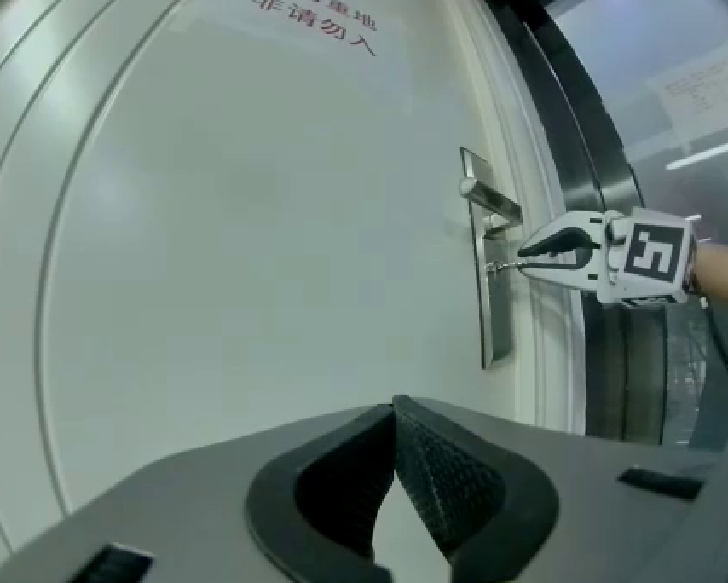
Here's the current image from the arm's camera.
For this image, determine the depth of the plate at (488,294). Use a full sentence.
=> From where the picture was taken, the plate at (488,294) is about 32.4 cm away.
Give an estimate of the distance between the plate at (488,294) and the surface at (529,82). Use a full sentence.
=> The surface at (529,82) lies at a distance from the plate at (488,294) of about 84.7 cm.
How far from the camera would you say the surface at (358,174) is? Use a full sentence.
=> Seen from the camera, the surface at (358,174) lies at a depth of 25.1 cm.
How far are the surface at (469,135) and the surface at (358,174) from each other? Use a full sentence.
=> Between the surface at (469,135) and the surface at (358,174), the distance is 27.2 cm.
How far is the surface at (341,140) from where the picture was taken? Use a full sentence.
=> Seen from the camera, the surface at (341,140) lies at a depth of 24.5 cm.
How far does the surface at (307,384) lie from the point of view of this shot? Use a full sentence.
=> From the viewpoint of this photo, the surface at (307,384) is 20.0 cm away.
